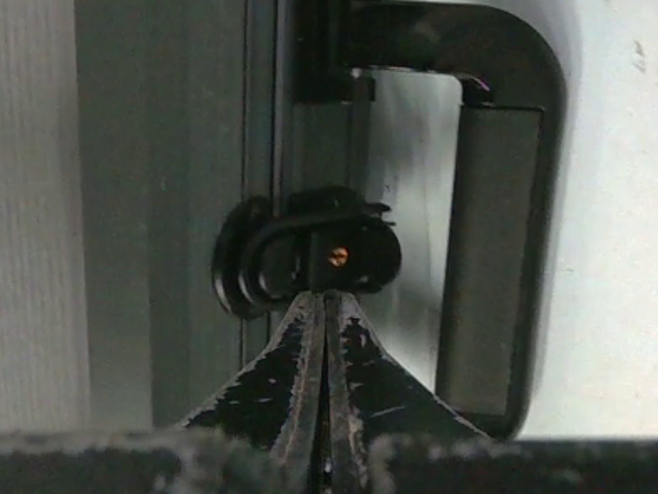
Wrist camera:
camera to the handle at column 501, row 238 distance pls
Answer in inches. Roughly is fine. 8 inches.
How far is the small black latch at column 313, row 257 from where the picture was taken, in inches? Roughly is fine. 8 inches.
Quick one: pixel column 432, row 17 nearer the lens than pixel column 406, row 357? Yep.
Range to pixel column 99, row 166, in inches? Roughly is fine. 6 inches.
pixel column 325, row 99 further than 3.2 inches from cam Yep.
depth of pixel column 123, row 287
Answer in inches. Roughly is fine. 7 inches.
